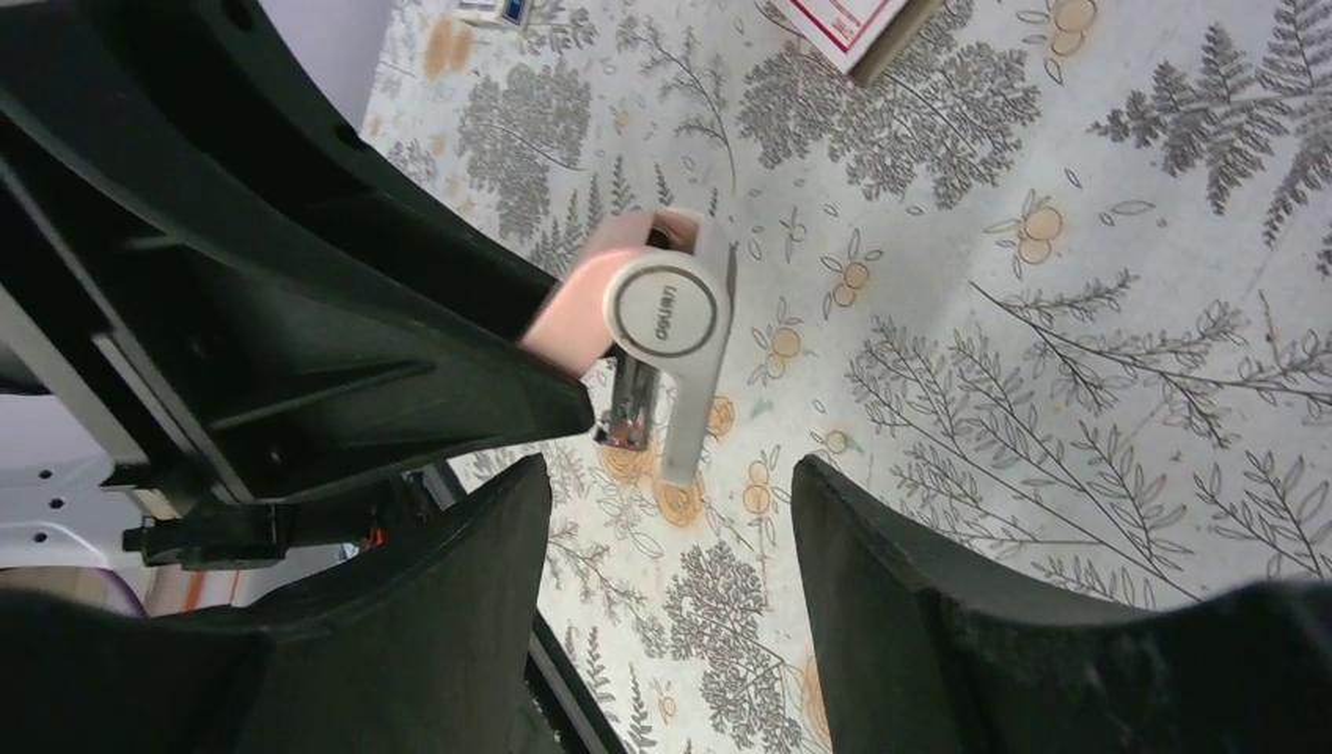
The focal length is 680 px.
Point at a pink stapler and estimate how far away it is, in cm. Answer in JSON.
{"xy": [635, 307], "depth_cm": 13.8}
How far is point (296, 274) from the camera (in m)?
0.127
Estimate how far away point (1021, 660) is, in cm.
5.0
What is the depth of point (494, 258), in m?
0.163
